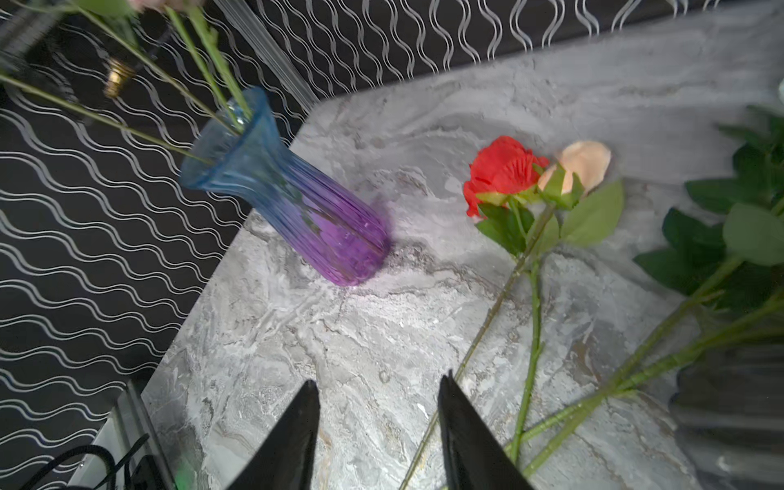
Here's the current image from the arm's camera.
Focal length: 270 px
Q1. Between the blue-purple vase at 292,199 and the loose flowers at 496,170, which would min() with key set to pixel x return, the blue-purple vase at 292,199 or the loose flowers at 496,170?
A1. The blue-purple vase

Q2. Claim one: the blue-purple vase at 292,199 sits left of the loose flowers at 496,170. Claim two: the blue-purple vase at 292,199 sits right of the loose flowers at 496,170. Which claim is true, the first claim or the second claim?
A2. The first claim

